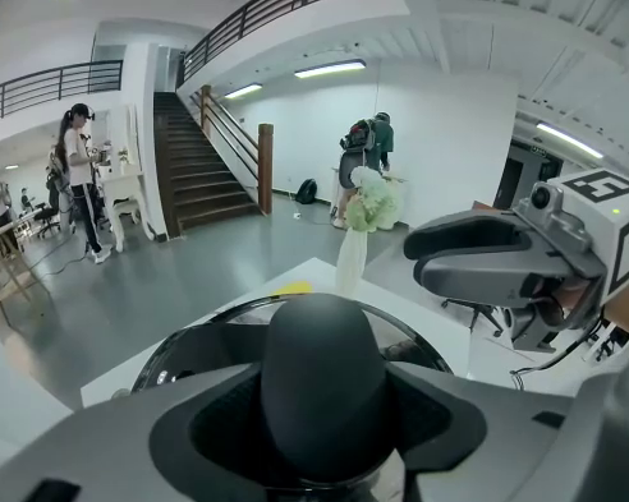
Q1. Say the depth of the point at (327,240).
A1. Maybe 7.7 ft.

Q2. The point at (478,164) is less than 3 ft from camera, true?
A2. No

Q3. How far off is the point at (267,111) from whoever took this picture?
A3. Looks like 12.7 ft.

